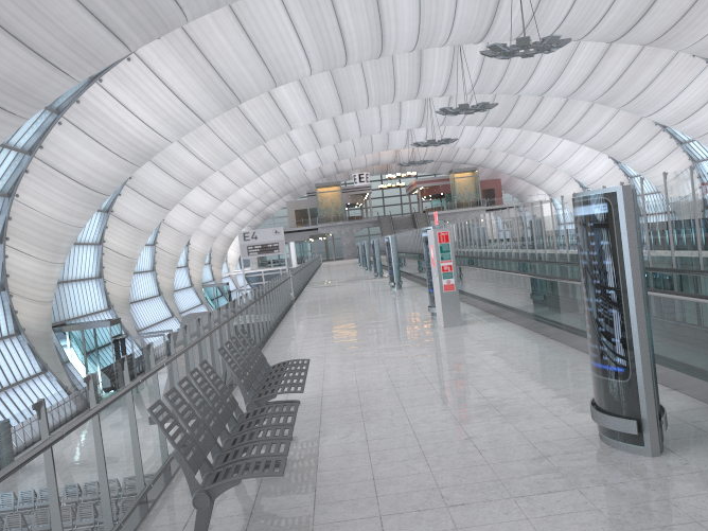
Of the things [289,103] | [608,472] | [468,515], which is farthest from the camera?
[289,103]

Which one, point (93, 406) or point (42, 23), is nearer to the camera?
point (93, 406)

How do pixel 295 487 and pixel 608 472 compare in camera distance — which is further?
pixel 295 487

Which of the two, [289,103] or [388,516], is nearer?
[388,516]

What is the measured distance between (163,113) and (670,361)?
3952 centimetres

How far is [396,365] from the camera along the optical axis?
12.8 metres

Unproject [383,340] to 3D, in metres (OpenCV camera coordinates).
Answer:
(0.51, 1.29, 16.14)

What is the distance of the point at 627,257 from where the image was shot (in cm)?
636

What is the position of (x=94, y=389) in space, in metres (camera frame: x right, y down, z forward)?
(-1.60, 0.76, 5.95)

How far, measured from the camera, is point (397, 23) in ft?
149

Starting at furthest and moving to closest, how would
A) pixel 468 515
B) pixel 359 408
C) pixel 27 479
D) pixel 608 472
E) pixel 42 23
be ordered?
pixel 42 23 > pixel 359 408 > pixel 608 472 > pixel 468 515 > pixel 27 479

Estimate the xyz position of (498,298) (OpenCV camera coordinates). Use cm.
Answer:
(285, 65, 1838)

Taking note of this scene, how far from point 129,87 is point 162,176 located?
20610 millimetres

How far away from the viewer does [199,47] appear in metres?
42.8

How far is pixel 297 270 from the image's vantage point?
128ft

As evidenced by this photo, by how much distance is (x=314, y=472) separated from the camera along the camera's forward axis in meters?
7.21

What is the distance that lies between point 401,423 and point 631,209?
10.9ft

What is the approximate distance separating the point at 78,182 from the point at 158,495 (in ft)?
135

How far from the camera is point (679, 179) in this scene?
12.1 meters

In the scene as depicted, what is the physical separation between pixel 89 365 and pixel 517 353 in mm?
43139

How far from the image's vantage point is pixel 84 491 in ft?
18.4

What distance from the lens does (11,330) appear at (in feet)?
152

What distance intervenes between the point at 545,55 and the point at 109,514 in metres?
59.9
